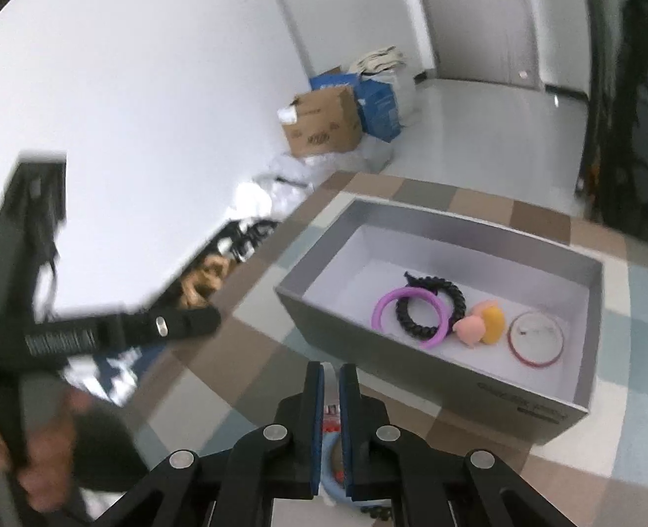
### What's the range from the camera to point (463, 48) (mm)? Return JSON.
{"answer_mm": 1715}

### What's the depth of point (345, 79) in this frame (mm)? Return JSON.
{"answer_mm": 1106}

### What depth would a depth sensor at the camera report for point (156, 79) (mm)? Return JSON.
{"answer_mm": 722}

### Tell me how far into the scene point (550, 223) sits, measured from the camera. I need it in mm. Return JSON.
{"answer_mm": 229}

### Is point (559, 426) out past 60 mm from the camera? Return JSON.
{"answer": true}

